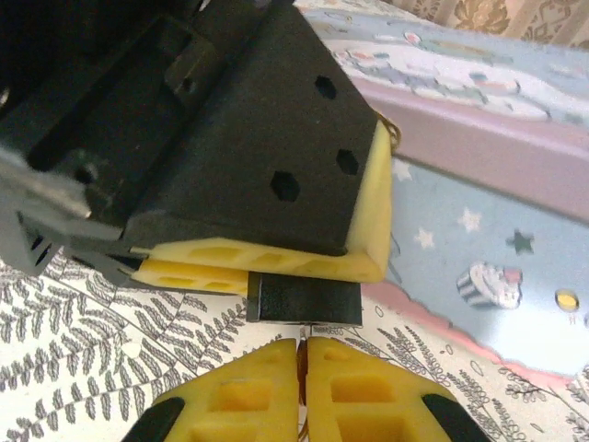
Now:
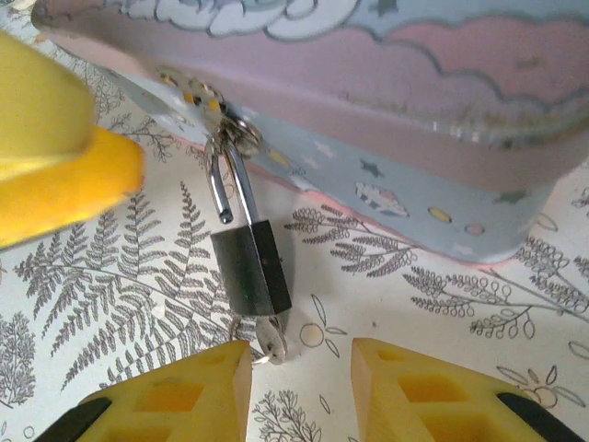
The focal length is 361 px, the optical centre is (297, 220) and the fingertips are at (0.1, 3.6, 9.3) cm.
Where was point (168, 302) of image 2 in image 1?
[147, 342]
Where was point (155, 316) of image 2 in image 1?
[126, 353]
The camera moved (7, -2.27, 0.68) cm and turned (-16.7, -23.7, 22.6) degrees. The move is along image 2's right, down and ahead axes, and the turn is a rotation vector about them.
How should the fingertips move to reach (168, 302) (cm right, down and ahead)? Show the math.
Same point in image 1: (147, 342)
Lens distortion: small
Without the rotation = (147, 342) rotated by (16.7, 23.7, -22.6) degrees = (337, 245)
Disparity in x = 337 - 168 = 169 px
Pixels from centre = 337 - 297 = 40 px
Depth = (focal length × move right - pixels from centre × move ahead) / disparity = (361 × 7 - 40 × 0.68) / 169 = (2527 - 27.2) / 169 = 2499.8 / 169 = 14.8 cm
Right of the camera = (x - centre x) × depth / focal length = (168 - 297) × 14.8 / 361 = -5.3 cm
Down from the camera = (y - centre y) × depth / focal length = (302 - 220) × 14.8 / 361 = 3.4 cm
Offset = (right, down, depth) - fingertips = (-5.3, 3.4, 14.8) - (0.1, 3.6, 9.3) = (-5.4, -0.2, 5.5) cm
Between the fingers? no
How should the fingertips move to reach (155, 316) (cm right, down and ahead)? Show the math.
Same point in image 1: (126, 353)
Lens distortion: small
Without the rotation = (126, 353) rotated by (16.7, 23.7, -22.6) degrees = (325, 258)
Disparity in x = 325 - 155 = 170 px
Pixels from centre = 325 - 297 = 28 px
Depth = (focal length × move right - pixels from centre × move ahead) / disparity = (361 × 7 - 28 × 0.68) / 170 = (2527 - 19.04) / 170 = 2507.96 / 170 = 14.8 cm
Right of the camera = (x - centre x) × depth / focal length = (155 - 297) × 14.8 / 361 = -5.8 cm
Down from the camera = (y - centre y) × depth / focal length = (316 - 220) × 14.8 / 361 = 3.9 cm
Offset = (right, down, depth) - fingertips = (-5.8, 3.9, 14.8) - (0.1, 3.6, 9.3) = (-5.9, 0.3, 5.5) cm
Between the fingers? no
